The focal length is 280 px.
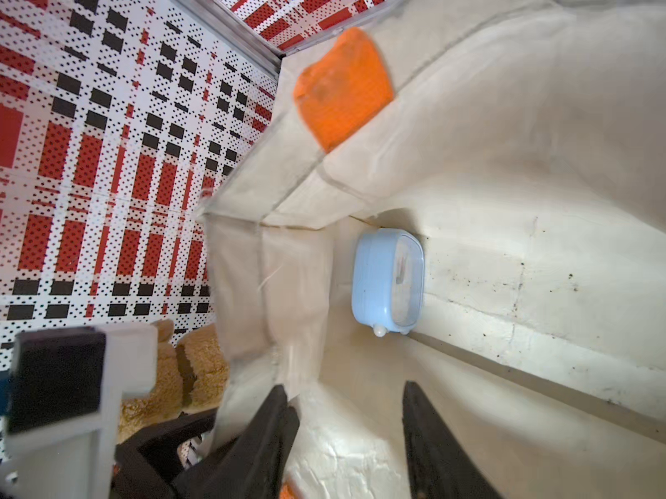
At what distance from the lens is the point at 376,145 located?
0.14 metres

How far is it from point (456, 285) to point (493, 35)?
0.23 m

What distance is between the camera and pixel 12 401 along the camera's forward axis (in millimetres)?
103

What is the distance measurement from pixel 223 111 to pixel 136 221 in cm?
25.0

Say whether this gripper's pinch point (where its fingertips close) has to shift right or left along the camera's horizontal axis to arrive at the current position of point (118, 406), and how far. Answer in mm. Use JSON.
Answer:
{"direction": "left", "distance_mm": 97}

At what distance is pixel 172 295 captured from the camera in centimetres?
51.8

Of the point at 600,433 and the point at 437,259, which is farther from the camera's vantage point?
the point at 437,259

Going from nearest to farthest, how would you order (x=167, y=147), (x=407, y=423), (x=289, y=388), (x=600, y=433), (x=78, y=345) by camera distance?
(x=407, y=423), (x=78, y=345), (x=289, y=388), (x=600, y=433), (x=167, y=147)

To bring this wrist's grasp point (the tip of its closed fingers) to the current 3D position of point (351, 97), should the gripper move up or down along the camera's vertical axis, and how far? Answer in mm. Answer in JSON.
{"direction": "up", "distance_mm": 108}

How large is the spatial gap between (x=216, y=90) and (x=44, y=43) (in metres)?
0.23

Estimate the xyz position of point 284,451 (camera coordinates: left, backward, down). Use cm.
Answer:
(1.8, -10.6, 7.0)

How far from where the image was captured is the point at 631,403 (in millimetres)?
200

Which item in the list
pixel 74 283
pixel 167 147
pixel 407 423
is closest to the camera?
pixel 407 423

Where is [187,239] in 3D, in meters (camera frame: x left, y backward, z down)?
(0.269, -0.524, -0.018)

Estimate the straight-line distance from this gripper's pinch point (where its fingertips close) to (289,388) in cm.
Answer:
7.8

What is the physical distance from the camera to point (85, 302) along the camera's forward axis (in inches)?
16.66

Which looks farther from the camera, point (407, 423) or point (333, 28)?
point (333, 28)

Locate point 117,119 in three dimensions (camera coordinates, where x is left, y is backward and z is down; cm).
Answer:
(32.1, -42.2, -18.2)

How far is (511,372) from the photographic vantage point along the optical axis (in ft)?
0.82

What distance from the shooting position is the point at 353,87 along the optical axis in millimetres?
112

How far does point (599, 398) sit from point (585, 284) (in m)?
0.08

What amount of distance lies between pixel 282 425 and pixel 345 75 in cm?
12.2

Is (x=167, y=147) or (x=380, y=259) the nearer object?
(x=380, y=259)

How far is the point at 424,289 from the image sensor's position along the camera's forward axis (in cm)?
30.7

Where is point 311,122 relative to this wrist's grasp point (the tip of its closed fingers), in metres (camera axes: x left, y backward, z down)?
(0.012, -0.023, -0.100)

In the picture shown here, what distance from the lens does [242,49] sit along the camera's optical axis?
0.54 metres

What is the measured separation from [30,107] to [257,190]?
0.43 m
